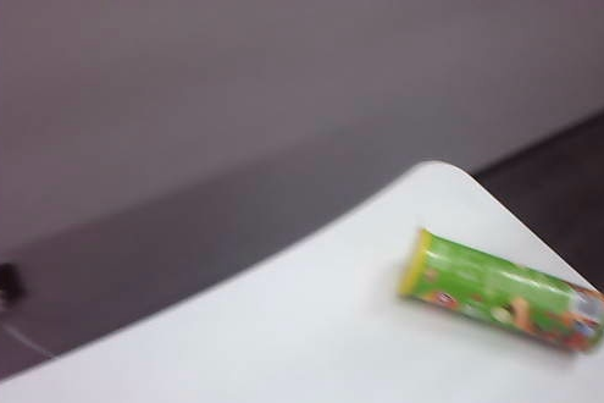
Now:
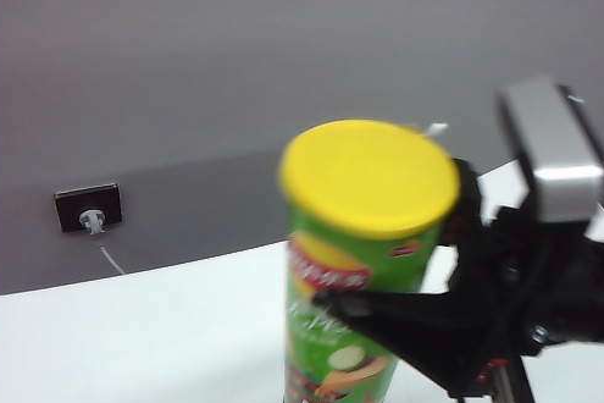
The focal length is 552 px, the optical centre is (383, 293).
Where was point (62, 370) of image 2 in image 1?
out of view
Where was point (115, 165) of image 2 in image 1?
[3, 241]
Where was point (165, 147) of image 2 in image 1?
[53, 212]
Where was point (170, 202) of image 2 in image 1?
[73, 264]
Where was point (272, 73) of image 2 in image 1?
[151, 119]
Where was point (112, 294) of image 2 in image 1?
out of view
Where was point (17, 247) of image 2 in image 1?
out of view
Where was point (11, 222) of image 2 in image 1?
out of view
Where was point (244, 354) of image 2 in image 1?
out of view
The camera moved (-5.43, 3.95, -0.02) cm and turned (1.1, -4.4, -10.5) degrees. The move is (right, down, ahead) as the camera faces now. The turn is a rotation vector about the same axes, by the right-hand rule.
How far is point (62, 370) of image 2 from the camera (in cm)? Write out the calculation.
Same point in image 1: out of view, so can't triangulate
Depth by eye: about 40.4 cm
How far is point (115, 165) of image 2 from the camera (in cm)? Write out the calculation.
Same point in image 1: (3, 241)
Lens distortion: small
Corrected for the turn = (3, 241) rotated by (-1.1, 4.4, 10.5) degrees = (77, 193)
Shift in x = 77 - 115 = -38 px
Pixels from centre = 77 - 383 = -306 px
Depth = (focal length * move right - pixels from centre * move ahead) / shift = (552 * (-5.43) - (-306) * (-0.02)) / (-38) = (-2997.36 - 6.12) / (-38) = -3003.48 / (-38) = 79.0 cm
